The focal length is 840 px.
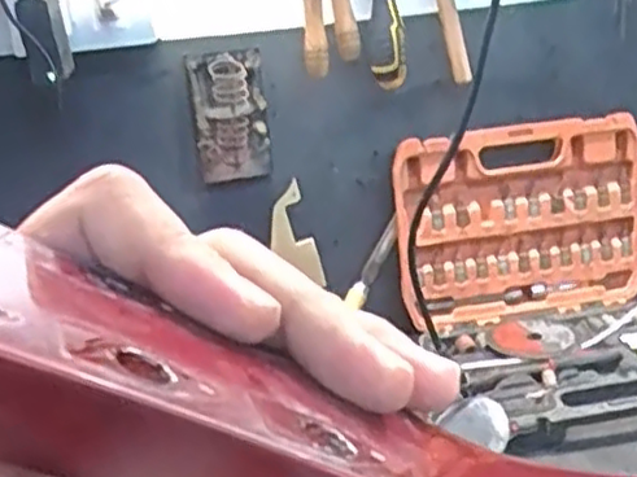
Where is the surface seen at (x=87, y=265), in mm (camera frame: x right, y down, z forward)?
(-48, 6, 175)

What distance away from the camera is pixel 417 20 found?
773 mm

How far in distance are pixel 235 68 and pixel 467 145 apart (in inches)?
9.28

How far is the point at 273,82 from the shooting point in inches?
30.44

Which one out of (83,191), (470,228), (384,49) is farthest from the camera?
(470,228)

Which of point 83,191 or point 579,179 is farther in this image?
point 579,179

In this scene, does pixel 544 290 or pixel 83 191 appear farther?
pixel 544 290

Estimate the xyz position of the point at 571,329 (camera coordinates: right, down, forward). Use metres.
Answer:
(0.246, 0.089, 0.812)

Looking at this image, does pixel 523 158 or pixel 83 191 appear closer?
pixel 83 191

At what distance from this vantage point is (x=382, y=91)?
789 mm

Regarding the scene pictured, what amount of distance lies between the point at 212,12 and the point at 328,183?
0.427 metres

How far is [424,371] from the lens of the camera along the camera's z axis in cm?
18.6

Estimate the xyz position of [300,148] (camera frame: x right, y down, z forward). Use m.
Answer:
(-0.017, -0.087, 0.802)

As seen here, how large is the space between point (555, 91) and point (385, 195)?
0.666 ft

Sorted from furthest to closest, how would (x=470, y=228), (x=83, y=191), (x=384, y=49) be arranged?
(x=470, y=228) → (x=384, y=49) → (x=83, y=191)

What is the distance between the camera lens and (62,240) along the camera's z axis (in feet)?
0.570

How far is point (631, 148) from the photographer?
0.833m

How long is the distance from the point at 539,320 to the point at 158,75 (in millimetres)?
436

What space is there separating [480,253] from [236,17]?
21.39 inches

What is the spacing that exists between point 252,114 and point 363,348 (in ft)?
1.990

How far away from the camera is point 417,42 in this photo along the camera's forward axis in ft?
2.573

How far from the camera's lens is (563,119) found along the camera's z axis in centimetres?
81.8

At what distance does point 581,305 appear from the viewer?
0.863m
